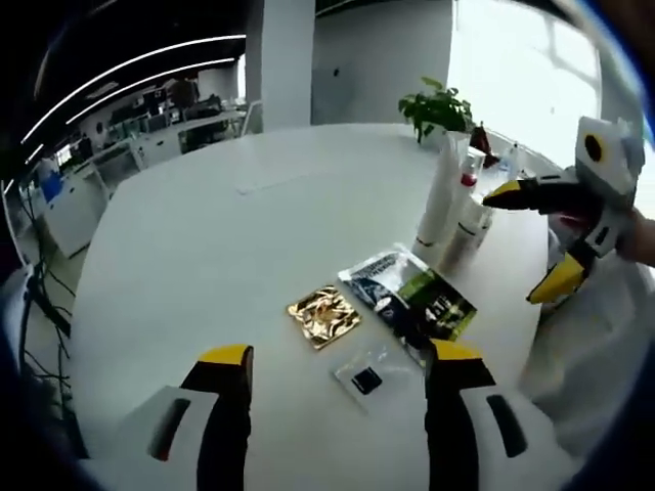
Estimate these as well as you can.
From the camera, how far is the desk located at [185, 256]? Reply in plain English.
Along the camera's viewing axis, the desk located at [185, 256] is 28.9 centimeters out.
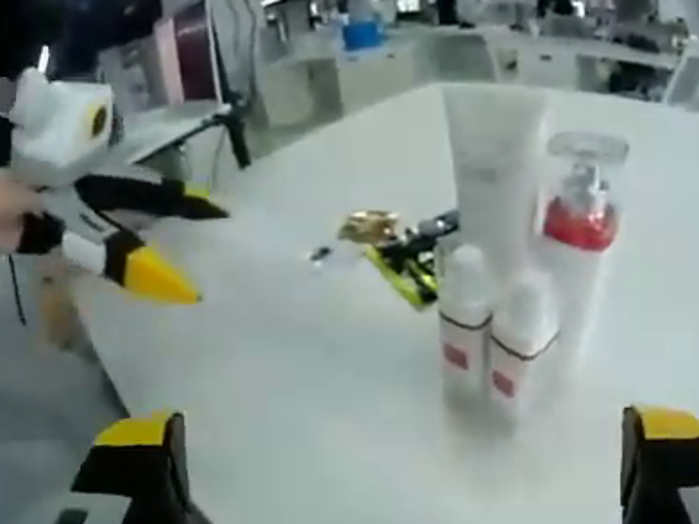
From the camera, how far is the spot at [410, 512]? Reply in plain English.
Along the camera's viewing axis, the spot at [410, 512] is 18.6 centimeters out.
